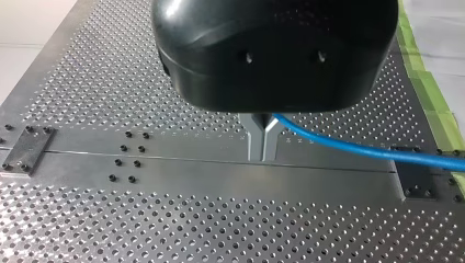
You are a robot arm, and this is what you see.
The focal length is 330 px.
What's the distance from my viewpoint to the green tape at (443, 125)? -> 24 in.
